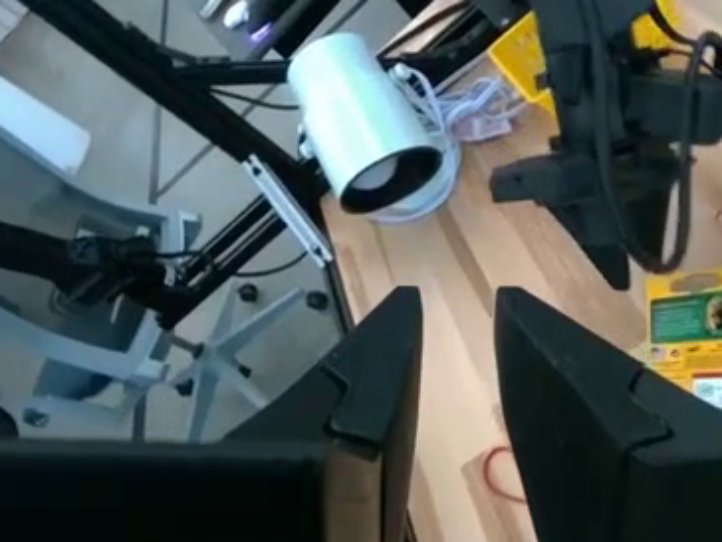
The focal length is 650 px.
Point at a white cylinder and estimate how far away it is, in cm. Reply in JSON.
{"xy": [377, 151], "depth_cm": 56.6}
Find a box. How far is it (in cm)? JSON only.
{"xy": [707, 318], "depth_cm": 41.6}
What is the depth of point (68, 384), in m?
1.582
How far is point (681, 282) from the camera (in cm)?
44.0
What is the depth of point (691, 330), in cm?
41.8
